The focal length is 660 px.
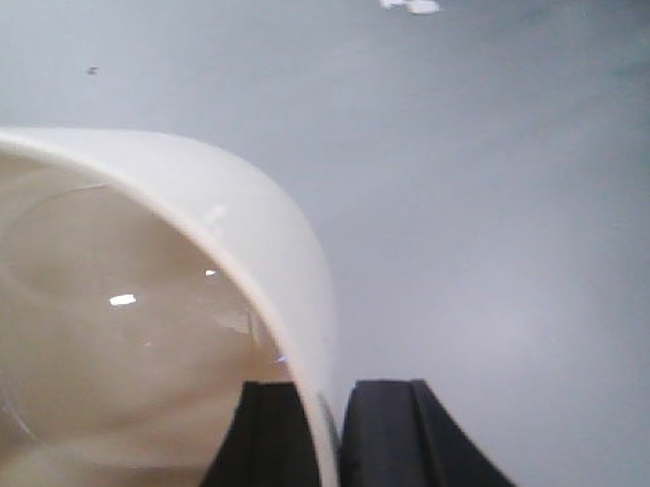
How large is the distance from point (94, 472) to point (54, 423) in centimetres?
1.9

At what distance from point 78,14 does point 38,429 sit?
5.868 ft

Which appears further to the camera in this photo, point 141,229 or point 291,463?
point 141,229

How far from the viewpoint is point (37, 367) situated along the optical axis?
198 mm

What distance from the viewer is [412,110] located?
145.1 cm

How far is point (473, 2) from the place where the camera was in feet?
5.186

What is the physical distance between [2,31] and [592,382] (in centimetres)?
165.3

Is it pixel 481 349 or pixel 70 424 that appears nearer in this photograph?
pixel 70 424

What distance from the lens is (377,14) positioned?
160.9 cm

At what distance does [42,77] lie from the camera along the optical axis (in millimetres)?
1662

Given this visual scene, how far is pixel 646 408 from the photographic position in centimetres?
106.4

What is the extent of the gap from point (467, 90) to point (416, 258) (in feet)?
1.386

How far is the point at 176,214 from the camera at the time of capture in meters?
0.123

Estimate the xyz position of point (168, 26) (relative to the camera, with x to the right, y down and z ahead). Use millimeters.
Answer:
(-393, -548, 1694)

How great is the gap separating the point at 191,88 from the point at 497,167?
2.399ft

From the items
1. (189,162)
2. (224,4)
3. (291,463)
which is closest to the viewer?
(291,463)

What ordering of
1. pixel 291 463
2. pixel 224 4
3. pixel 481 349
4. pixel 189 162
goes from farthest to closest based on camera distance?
pixel 224 4
pixel 481 349
pixel 189 162
pixel 291 463

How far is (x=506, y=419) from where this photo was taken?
106.8cm

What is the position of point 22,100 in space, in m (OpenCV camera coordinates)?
(-0.730, -0.346, 1.630)

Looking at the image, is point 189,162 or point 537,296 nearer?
point 189,162

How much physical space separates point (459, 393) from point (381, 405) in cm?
108.6

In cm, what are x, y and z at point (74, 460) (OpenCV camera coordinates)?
(-7.5, 6.5, 20.2)

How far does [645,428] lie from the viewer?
104.9cm
